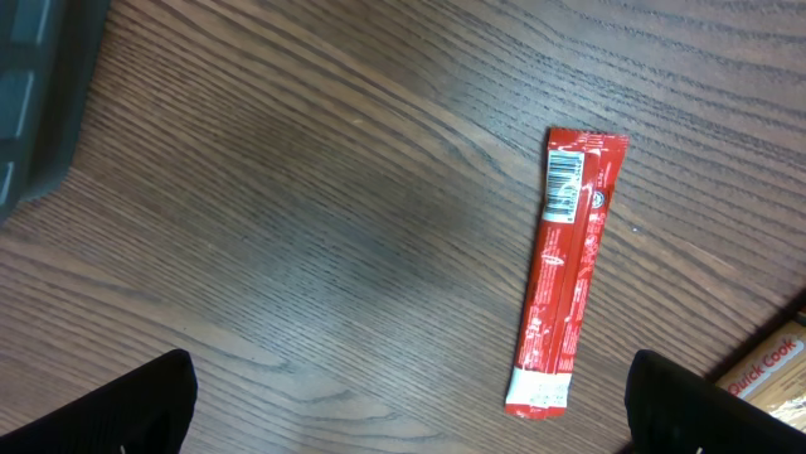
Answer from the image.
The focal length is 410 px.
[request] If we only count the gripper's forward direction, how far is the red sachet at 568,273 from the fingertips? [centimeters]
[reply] 10.2 centimeters
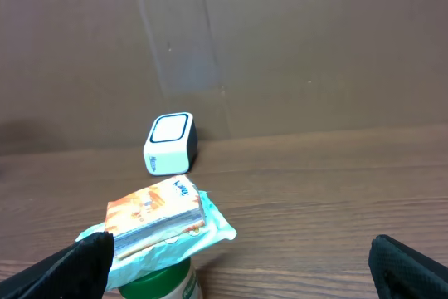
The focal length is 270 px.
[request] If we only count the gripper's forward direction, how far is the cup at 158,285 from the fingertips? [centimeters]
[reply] 7.7 centimeters
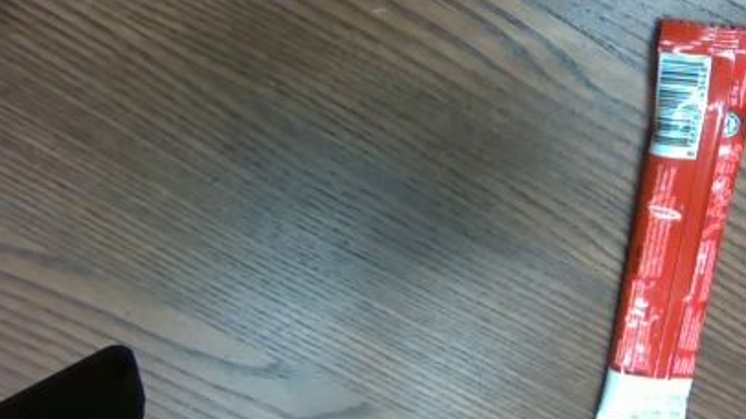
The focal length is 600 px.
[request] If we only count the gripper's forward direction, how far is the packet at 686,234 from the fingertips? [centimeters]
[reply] 10.0 centimeters
